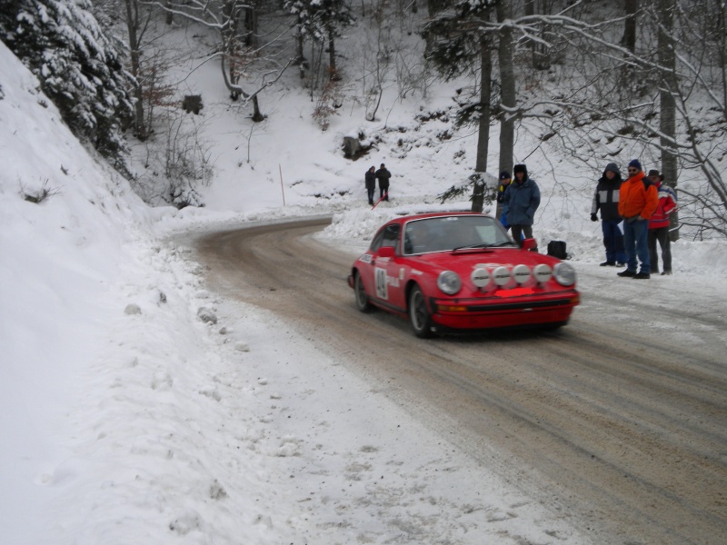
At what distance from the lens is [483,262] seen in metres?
7.41

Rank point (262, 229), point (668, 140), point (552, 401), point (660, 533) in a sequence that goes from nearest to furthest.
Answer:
point (660, 533) < point (552, 401) < point (668, 140) < point (262, 229)

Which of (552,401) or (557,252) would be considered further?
(557,252)

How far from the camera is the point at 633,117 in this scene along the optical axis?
10.5 m

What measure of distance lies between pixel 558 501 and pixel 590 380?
228cm

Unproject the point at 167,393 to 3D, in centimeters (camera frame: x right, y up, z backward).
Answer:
(-144, -89, -486)

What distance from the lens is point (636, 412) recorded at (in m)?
4.87

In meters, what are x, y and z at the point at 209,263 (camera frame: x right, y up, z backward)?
(-3.42, 0.19, -14.66)

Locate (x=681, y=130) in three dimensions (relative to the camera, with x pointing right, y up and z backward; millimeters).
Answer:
(14583, 6530, -30312)

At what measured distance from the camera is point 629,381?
221 inches

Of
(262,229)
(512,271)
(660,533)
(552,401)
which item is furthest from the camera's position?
(262,229)

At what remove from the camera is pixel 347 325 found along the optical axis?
28.1 feet

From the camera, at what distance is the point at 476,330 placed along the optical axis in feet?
23.3

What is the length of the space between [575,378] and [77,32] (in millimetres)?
16502

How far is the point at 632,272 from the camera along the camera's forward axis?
11.3 meters

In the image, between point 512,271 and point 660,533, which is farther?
point 512,271

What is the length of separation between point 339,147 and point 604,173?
2784 cm

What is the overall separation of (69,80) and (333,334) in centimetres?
1298

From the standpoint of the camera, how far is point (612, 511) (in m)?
3.49

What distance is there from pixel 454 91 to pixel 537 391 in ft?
131

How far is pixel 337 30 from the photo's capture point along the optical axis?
43844 millimetres

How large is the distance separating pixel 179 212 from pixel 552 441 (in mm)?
25629

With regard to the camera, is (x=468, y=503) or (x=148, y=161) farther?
(x=148, y=161)
